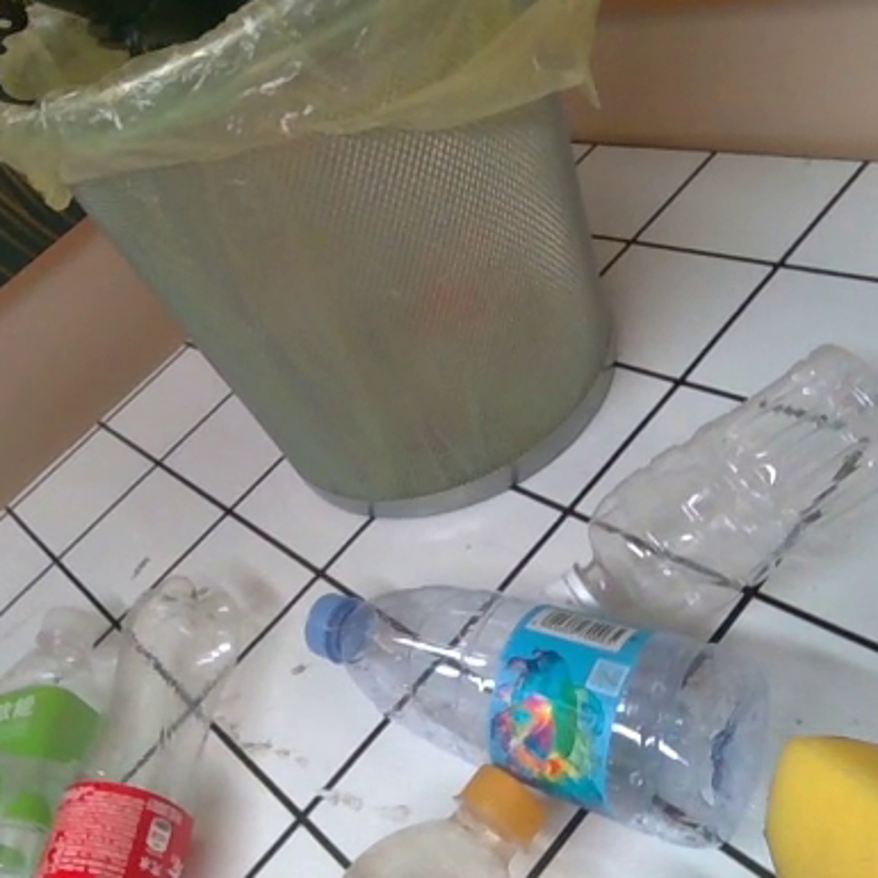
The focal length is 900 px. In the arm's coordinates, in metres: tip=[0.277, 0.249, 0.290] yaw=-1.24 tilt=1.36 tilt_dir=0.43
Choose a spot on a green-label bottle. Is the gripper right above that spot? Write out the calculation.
Green-label bottle: at (14, 781)
Where the gripper would land: below the image
Offset right in the image ≈ -0.265 m
Offset up in the image ≈ 0.184 m
Image right, in the arm's axes = (cos(yaw), sin(yaw)) = (cos(-1.24), sin(-1.24)) = (0.325, -0.946)
Image up, in the arm's axes = (-sin(yaw), cos(yaw)) = (0.946, 0.325)
Move = offset right * image right + offset up * image up = -0.265 * (0.325, -0.946) + 0.184 * (0.946, 0.325) = (0.088, 0.310) m
Goal = tip + move = (0.277, 0.249) + (0.088, 0.310) = (0.365, 0.559) m
Length of the move = sqrt(0.088^2 + 0.310^2) = 0.322 m
Lined up (within 0.02 m)? 0.322 >= 0.02, so no
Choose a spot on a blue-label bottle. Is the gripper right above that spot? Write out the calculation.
Blue-label bottle: at (566, 705)
Where the gripper would land: below the image
Offset right in the image ≈ 0.000 m
Offset up in the image ≈ 0.139 m
Image right, in the arm's axes = (cos(yaw), sin(yaw)) = (cos(-1.24), sin(-1.24)) = (0.325, -0.946)
Image up, in the arm's axes = (-sin(yaw), cos(yaw)) = (0.946, 0.325)
Move = offset right * image right + offset up * image up = 0.000 * (0.325, -0.946) + 0.139 * (0.946, 0.325) = (0.131, 0.045) m
Goal = tip + move = (0.277, 0.249) + (0.131, 0.045) = (0.408, 0.294) m
Length of the move = sqrt(0.131^2 + 0.045^2) = 0.139 m
Lined up (within 0.02 m)? 0.139 >= 0.02, so no
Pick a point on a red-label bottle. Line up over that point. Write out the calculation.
Red-label bottle: at (101, 872)
Where the gripper would land: below the image
Offset right in the image ≈ -0.201 m
Offset up in the image ≈ 0.126 m
Image right, in the arm's axes = (cos(yaw), sin(yaw)) = (cos(-1.24), sin(-1.24)) = (0.325, -0.946)
Image up, in the arm's axes = (-sin(yaw), cos(yaw)) = (0.946, 0.325)
Move = offset right * image right + offset up * image up = -0.201 * (0.325, -0.946) + 0.126 * (0.946, 0.325) = (0.054, 0.231) m
Goal = tip + move = (0.277, 0.249) + (0.054, 0.231) = (0.331, 0.480) m
Length of the move = sqrt(0.054^2 + 0.231^2) = 0.237 m
Lined up already (within 0.02 m)? 0.237 >= 0.02, so no
